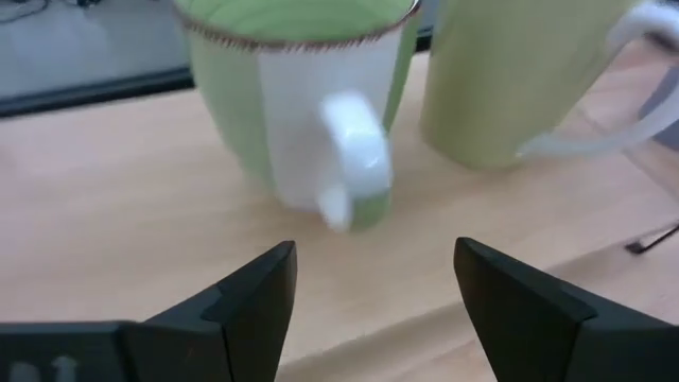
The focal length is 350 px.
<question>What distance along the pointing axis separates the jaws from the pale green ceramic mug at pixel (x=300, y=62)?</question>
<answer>13 millimeters</answer>
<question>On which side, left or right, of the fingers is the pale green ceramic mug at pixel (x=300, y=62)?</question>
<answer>left</answer>
